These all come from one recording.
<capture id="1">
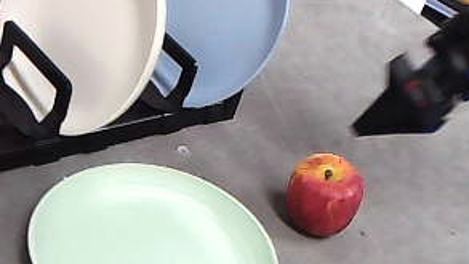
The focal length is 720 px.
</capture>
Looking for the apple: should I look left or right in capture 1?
Right.
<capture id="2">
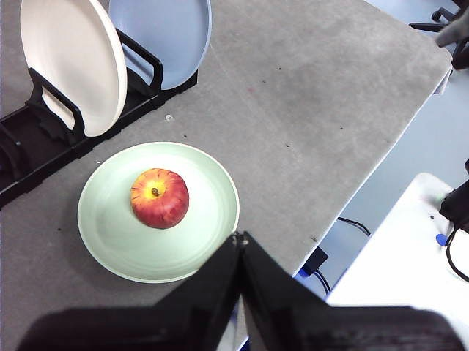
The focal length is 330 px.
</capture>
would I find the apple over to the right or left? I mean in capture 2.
Left.
